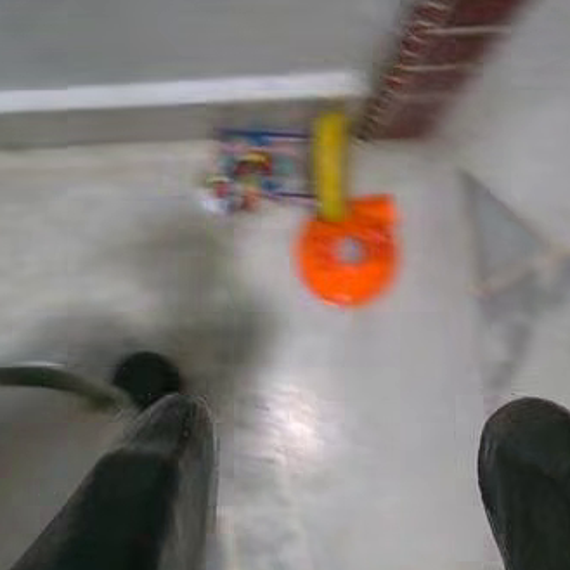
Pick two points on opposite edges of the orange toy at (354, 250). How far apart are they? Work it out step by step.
Physical span ≈ 8.7 cm
Endpoints: (298, 253), (395, 249)
Span in pixels = √((395 − 298)² + (253 − 249)²) = 97 px
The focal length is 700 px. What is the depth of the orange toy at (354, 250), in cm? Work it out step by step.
Distance from the camera = focal length × physical span / span in pixels = 700 × 8.7 / 97 = 62.8 cm
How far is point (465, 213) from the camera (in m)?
0.636
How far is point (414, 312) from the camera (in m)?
0.639
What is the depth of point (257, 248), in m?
0.628
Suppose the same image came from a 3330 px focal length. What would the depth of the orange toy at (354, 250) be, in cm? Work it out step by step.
Distance from the camera = focal length × physical span / span in pixels = 3330 × 8.7 / 97 = 298.7 cm
